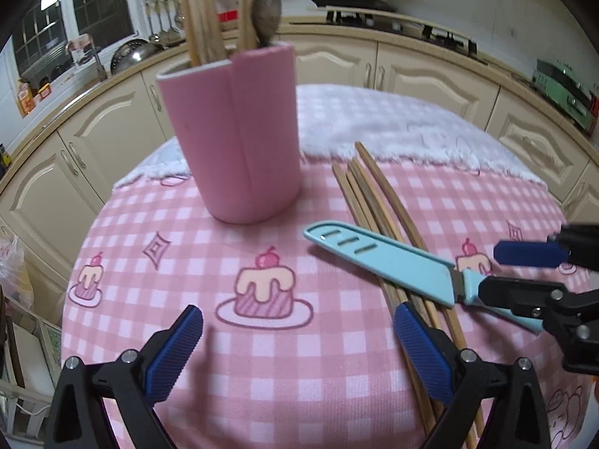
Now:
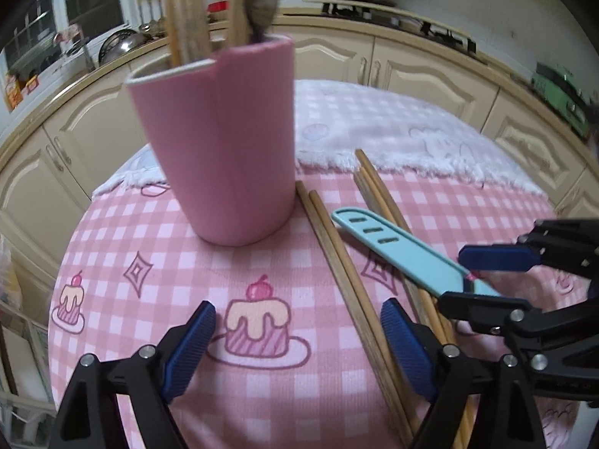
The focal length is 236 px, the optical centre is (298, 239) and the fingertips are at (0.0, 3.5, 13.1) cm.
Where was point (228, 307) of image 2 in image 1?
[238, 274]
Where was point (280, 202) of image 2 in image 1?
[287, 185]
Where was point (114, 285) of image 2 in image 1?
[133, 261]
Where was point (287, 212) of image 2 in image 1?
[294, 194]
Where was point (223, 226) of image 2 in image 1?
[236, 206]
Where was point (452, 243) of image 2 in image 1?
[447, 221]
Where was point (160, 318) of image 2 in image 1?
[176, 287]
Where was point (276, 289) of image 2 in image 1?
[282, 258]
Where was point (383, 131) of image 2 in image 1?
[383, 127]
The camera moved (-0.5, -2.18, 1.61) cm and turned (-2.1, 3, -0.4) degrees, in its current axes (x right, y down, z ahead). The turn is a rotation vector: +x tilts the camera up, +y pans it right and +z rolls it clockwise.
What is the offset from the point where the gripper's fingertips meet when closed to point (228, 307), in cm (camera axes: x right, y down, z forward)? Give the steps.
Same point in image 1: (238, 274)
Lens distortion: small
Without the rotation = (238, 274) rotated by (2.1, -3, 0.4) degrees = (225, 265)
Disparity in y = 265 - 307 = -42 px
Pixels from centre = 265 - 239 = 26 px
Depth = (focal length * move down - pixels from centre * move ahead) / disparity = (236 * (-2.18) - 26 * 1.61) / (-42) = (-514.48 - 41.86) / (-42) = -556.34 / (-42) = 13.2 cm
Right of the camera: about -4.1 cm
Down from the camera: about 4.0 cm
From the fingertips = (right, down, depth) - fingertips = (-4.1, 4.0, 13.2) - (0.0, 3.5, 13.1) = (-4.1, 0.5, 0.1) cm
Is that point where the fingertips would close? maybe
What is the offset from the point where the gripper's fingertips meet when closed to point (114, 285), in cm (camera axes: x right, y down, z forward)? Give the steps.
Same point in image 1: (133, 261)
Lens distortion: too large to triangulate
Estimated depth: about 12.6 cm
Right of the camera: about -12.9 cm
Down from the camera: about 3.2 cm
From the fingertips = (right, down, depth) - fingertips = (-12.9, 3.2, 12.6) - (0.0, 3.5, 13.1) = (-12.9, -0.3, -0.5) cm
Is that point where the fingertips would close? no
